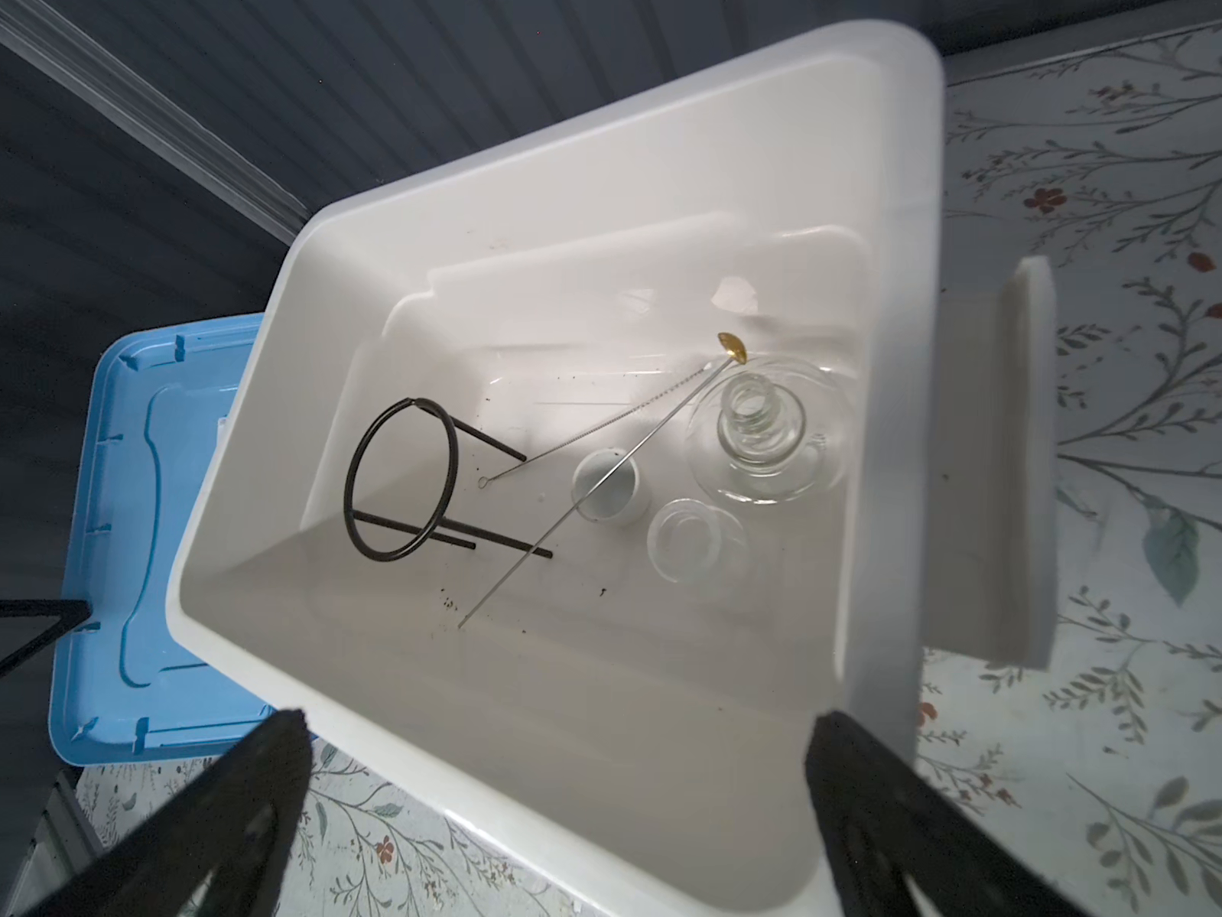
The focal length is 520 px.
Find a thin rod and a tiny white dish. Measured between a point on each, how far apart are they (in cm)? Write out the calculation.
Thin rod: pixel (659, 427), depth ≈ 33.5 cm
Tiny white dish: pixel (606, 492), depth ≈ 30.7 cm
Offset across the image ≈ 5.3 cm
Depth offset = 33.5 - 30.7 = 2.8 cm
Total distance = sqrt(offset across the image^2 + depth offset^2) = sqrt(5.3^2 + 2.8^2) = 6.0 cm
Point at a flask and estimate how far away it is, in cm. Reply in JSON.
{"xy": [763, 421], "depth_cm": 22.8}
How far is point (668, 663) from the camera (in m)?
0.294
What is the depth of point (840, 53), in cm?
15.4
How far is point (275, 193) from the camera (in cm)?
73.1
